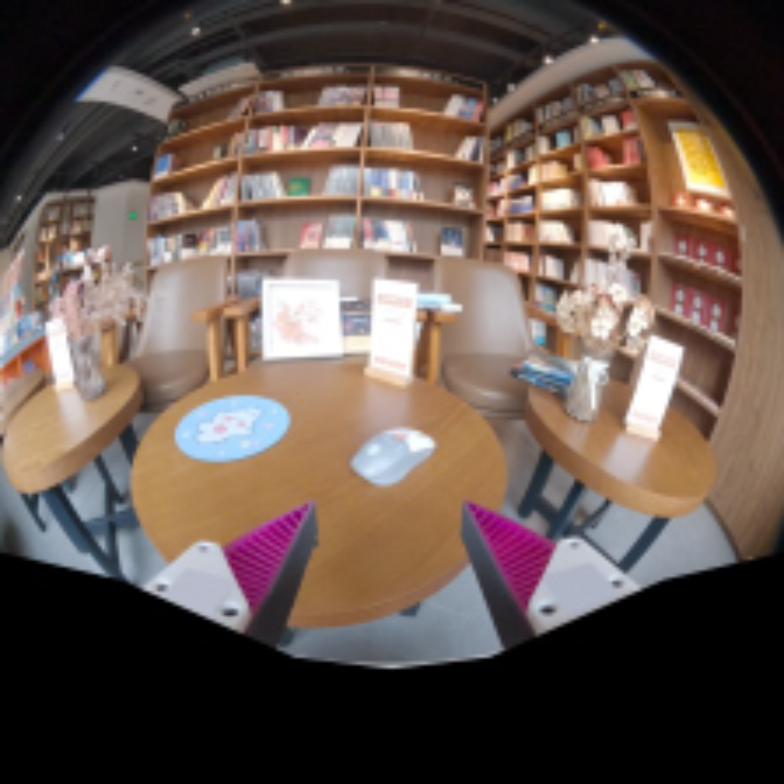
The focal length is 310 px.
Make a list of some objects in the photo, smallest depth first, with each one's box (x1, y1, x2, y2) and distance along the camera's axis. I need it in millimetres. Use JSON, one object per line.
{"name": "computer mouse", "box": [350, 427, 434, 486], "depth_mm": 373}
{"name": "round blue mouse pad", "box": [175, 396, 290, 462], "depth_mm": 441}
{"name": "glass flower vase", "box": [564, 346, 612, 424], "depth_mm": 537}
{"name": "white sign stand", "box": [364, 280, 416, 385], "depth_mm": 626}
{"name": "white picture frame", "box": [262, 280, 343, 360], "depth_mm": 1034}
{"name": "brown leather chair", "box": [126, 256, 228, 413], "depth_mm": 1090}
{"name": "brown leather chair", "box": [284, 248, 388, 298], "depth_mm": 1195}
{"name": "brown leather chair", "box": [434, 259, 532, 420], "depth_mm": 1268}
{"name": "book", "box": [287, 178, 312, 196], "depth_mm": 1767}
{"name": "book", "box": [301, 220, 322, 248], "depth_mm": 1993}
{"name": "book", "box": [441, 228, 466, 256], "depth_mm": 2032}

